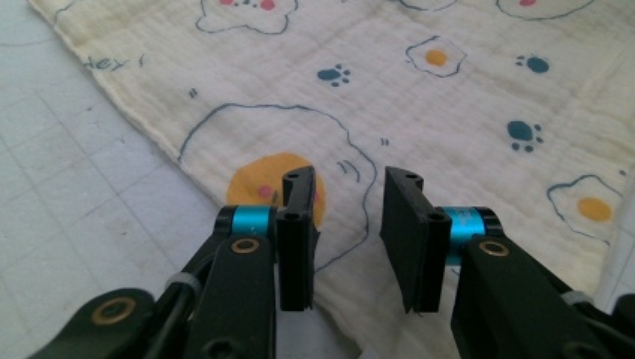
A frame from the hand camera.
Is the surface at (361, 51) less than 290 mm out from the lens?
Yes
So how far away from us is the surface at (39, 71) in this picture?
Approx. 150 mm
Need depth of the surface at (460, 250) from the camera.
Approx. 75 mm
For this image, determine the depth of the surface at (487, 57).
Approx. 167 mm
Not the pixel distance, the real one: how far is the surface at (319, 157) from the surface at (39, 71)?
Approx. 139 mm
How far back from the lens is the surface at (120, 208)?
Approx. 115 mm
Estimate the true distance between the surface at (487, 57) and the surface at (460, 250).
Approx. 133 mm
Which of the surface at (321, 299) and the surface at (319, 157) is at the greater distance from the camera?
The surface at (319, 157)
